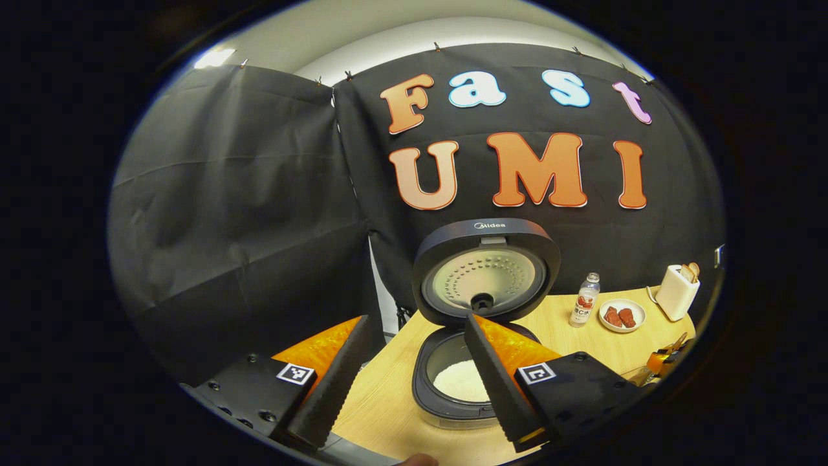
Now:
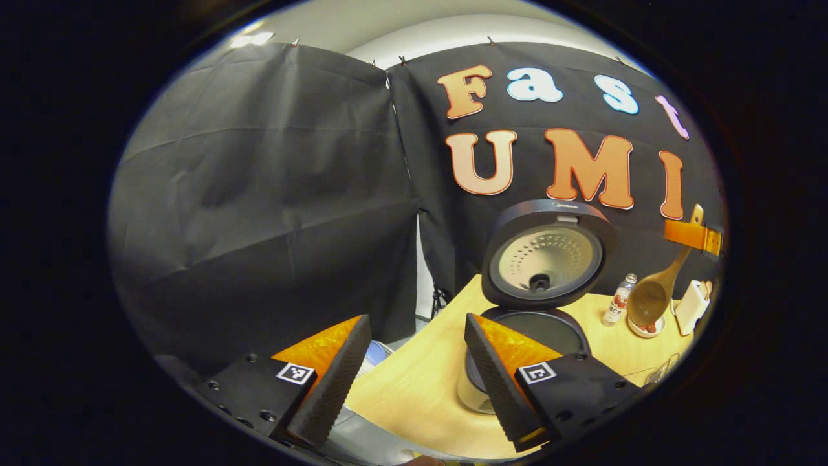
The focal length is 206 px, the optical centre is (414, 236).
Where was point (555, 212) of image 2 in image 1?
[478, 235]
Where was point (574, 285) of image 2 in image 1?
[522, 300]
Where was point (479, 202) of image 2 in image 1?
[427, 218]
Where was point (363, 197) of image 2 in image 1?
[309, 223]
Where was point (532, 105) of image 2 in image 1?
[474, 111]
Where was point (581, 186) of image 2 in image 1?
[528, 189]
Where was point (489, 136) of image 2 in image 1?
[431, 148]
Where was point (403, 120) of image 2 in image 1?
[347, 138]
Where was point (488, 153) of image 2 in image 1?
[431, 166]
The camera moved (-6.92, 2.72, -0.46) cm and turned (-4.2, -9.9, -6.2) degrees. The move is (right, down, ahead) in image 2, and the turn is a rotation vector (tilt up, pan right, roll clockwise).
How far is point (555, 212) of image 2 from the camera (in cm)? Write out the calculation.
In image 1: (478, 235)
Lens distortion: too large to triangulate
Depth ≈ 21.9 cm
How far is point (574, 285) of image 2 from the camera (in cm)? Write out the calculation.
In image 1: (522, 300)
Lens distortion: too large to triangulate
Depth ≈ 28.8 cm
